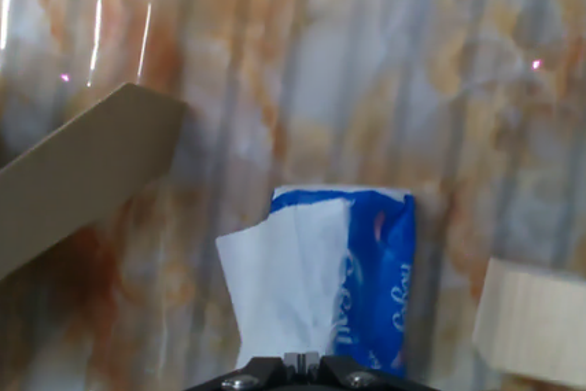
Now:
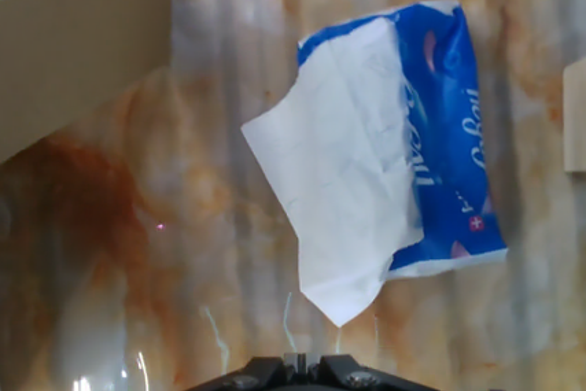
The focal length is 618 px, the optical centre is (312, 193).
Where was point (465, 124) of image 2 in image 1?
[393, 292]
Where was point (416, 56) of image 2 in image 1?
[365, 230]
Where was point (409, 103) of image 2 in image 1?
[348, 272]
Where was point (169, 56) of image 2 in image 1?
[169, 167]
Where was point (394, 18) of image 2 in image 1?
[352, 199]
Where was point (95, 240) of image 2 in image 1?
[75, 303]
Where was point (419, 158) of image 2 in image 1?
[344, 320]
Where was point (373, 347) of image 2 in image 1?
out of view
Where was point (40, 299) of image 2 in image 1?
[20, 341]
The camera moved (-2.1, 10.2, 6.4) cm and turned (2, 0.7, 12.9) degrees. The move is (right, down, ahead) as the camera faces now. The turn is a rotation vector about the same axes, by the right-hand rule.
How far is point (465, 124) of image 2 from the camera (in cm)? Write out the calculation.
Match in image 1: (393, 292)
Lens distortion: small
With the camera's turn undone = (393, 292) rotated by (-2, -0.7, -12.9) degrees = (408, 294)
Shift in y = 294 − 124 = 170 px
Pixels from centre = 294 − 193 = 101 px
Depth = (focal length × move down − pixels from centre × move ahead) ÷ shift = (618 × 10.2 − 101 × 6.4) ÷ 170 = (6303.6 − 646.4) ÷ 170 = 5657.2 ÷ 170 = 33.3 cm
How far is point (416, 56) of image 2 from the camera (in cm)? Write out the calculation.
Match in image 1: (365, 230)
Lens distortion: small
With the camera's turn undone = (365, 230) rotated by (-2, -0.7, -12.9) degrees = (367, 240)
Shift in y = 240 − 56 = 184 px
Pixels from centre = 240 − 193 = 47 px
Depth = (focal length × move down − pixels from centre × move ahead) ÷ shift = (618 × 10.2 − 47 × 6.4) ÷ 184 = (6303.6 − 300.8) ÷ 184 = 6002.8 ÷ 184 = 32.6 cm
